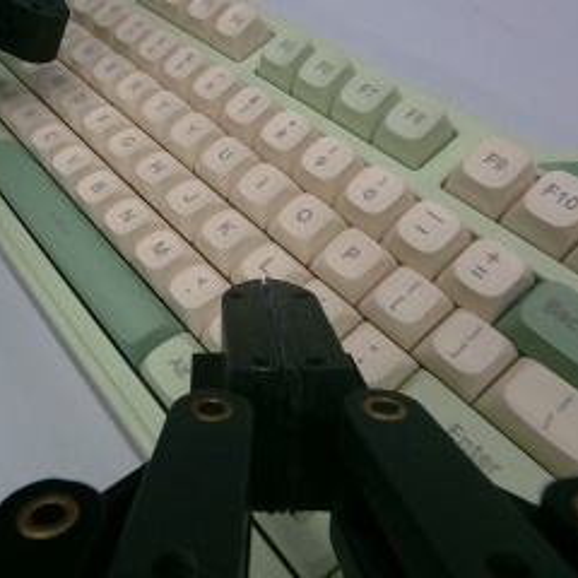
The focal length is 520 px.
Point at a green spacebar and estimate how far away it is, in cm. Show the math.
Location: (131, 314)
Edges: (54, 263), (95, 230)
Size in pixels = sqrt((95 - 54)^2 + (263 - 230)^2) = 53 px
True size ≈ 1.7 cm
Depth = focal length * true size / size in pixels = 520 * 1.7 / 53 = 16.7 cm
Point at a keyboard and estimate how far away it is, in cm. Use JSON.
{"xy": [189, 162], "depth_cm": 18.5}
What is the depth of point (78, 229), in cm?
17.5
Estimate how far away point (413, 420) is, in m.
0.07
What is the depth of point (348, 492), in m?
0.07
